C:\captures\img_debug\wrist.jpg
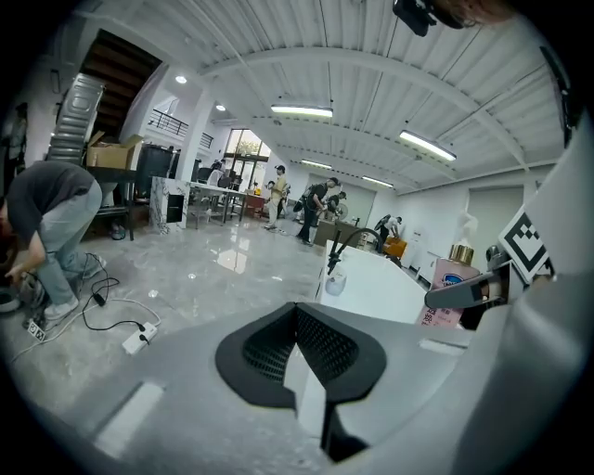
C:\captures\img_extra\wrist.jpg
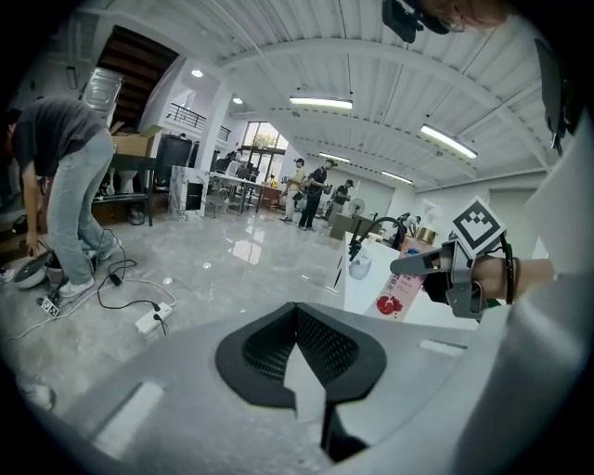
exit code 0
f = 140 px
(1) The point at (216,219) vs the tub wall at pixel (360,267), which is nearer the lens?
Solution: tub wall at pixel (360,267)
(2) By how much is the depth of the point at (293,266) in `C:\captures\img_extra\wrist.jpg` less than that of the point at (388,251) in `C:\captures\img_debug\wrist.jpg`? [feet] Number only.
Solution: 9.1
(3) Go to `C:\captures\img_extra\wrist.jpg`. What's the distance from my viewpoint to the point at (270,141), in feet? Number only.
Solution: 15.4
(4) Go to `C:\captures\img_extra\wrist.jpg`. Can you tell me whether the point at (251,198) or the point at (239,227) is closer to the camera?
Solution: point at (239,227)
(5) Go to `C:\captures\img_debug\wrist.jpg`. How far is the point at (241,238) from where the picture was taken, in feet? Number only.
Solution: 8.0
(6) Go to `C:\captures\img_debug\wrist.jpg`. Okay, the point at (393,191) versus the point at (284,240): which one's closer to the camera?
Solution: point at (284,240)
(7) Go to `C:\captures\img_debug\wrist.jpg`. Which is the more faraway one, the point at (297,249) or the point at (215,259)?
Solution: point at (297,249)
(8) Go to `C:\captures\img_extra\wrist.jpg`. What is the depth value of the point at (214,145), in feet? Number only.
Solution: 7.1
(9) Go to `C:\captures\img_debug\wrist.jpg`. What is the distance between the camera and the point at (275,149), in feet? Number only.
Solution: 14.8
